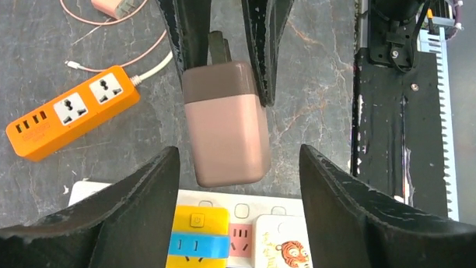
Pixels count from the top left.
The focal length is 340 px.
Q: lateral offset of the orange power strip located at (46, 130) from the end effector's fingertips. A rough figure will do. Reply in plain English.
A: 237 millimeters left.
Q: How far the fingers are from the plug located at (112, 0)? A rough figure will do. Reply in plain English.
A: 426 millimeters, roughly.
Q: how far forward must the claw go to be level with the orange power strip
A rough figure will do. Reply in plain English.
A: I'd say 162 millimeters.
